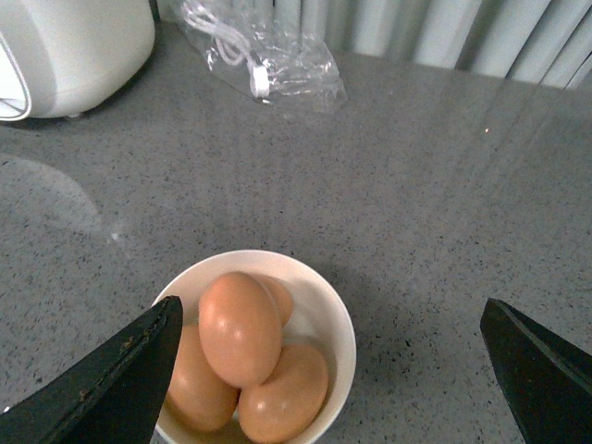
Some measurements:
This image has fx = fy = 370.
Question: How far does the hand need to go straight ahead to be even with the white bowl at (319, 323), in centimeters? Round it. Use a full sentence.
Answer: The forward offset of the white bowl at (319, 323) from the gripper's fingertips along the gripper's pointing direction is 10 centimeters.

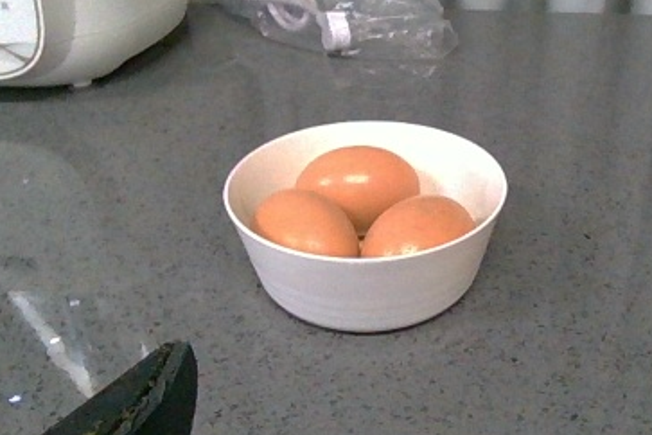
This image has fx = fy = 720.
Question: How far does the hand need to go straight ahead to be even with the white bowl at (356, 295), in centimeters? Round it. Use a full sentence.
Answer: The forward offset of the white bowl at (356, 295) from the gripper's fingertips along the gripper's pointing direction is 14 centimeters.

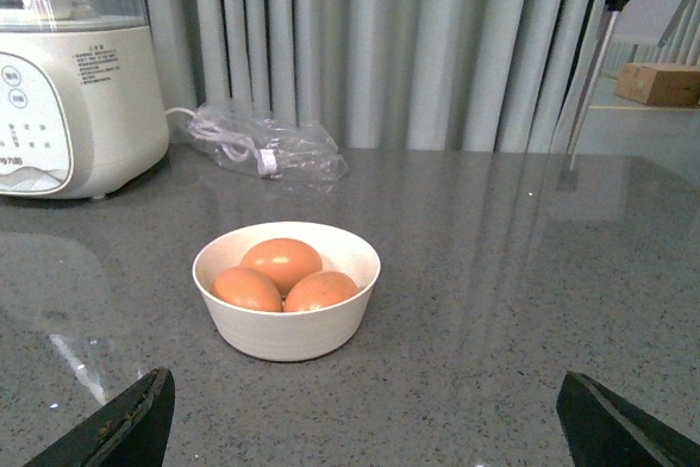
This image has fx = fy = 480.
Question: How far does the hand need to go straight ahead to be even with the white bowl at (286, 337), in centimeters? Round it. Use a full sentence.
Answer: The forward offset of the white bowl at (286, 337) from the gripper's fingertips along the gripper's pointing direction is 14 centimeters.

